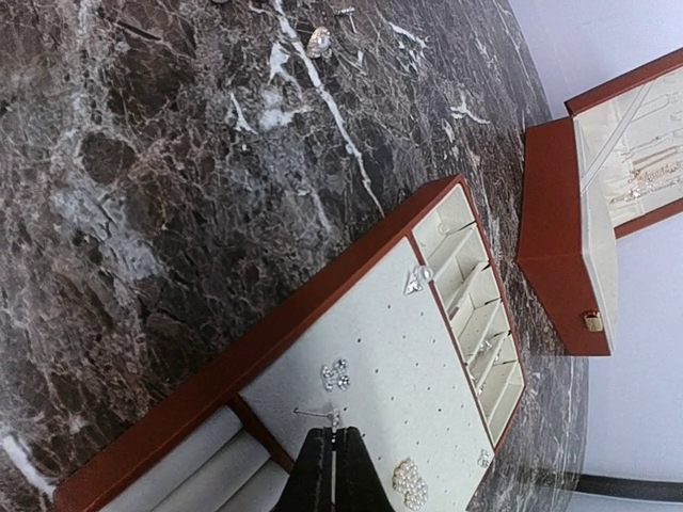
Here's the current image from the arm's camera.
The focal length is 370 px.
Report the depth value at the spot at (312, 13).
roughly 15.3cm
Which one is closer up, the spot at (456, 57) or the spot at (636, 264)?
the spot at (456, 57)
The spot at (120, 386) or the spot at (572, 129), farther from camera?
the spot at (572, 129)
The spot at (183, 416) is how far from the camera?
roughly 8.4cm
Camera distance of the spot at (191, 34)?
roughly 11.1cm
